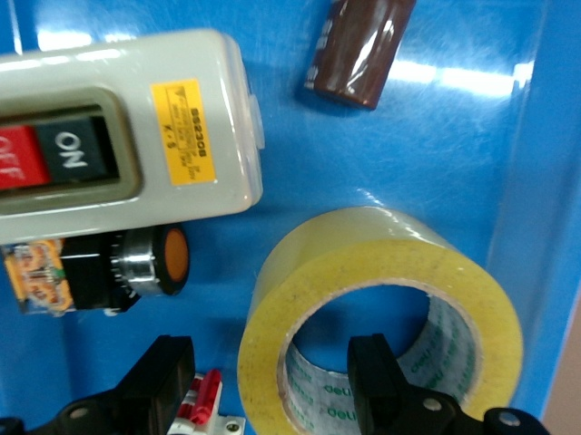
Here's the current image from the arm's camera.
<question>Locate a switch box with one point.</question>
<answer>(119, 136)</answer>
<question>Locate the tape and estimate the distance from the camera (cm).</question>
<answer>(381, 309), 18.2 centimeters</answer>
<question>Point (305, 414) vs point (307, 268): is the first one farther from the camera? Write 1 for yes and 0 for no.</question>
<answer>1</answer>
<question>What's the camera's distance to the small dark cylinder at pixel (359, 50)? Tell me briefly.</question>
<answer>I'd say 12.3 centimeters.</answer>
